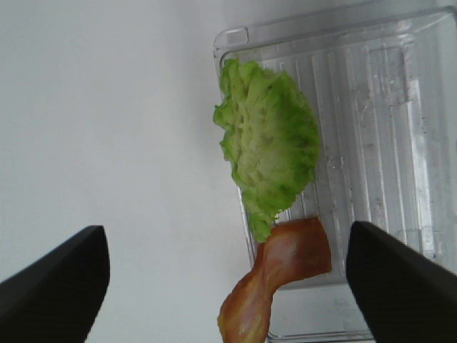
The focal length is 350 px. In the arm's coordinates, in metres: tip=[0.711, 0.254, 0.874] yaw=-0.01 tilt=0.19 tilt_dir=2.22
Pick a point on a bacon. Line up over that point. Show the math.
Bacon: at (294, 254)
Where the gripper would land: (241, 180)
Error right in the image ≈ 0.039 m
Error up in the image ≈ -0.067 m
Image right, in the arm's axes = (cos(yaw), sin(yaw)) = (cos(-0.01), sin(-0.01)) = (1.000, -0.010)
Image up, in the arm's axes = (-sin(yaw), cos(yaw)) = (0.010, 1.000)
Move = error right * image right + error up * image up = 0.039 * (1.000, -0.010) + (-0.067) * (0.010, 1.000) = (0.038, -0.067) m
Target = tip + move = (0.711, 0.254) + (0.038, -0.067) = (0.749, 0.187) m
Length of the move = sqrt(0.038^2 + (-0.067)^2) = 0.077 m
Lined up before moving (within 0.02 m)? 0.077 >= 0.02, so no
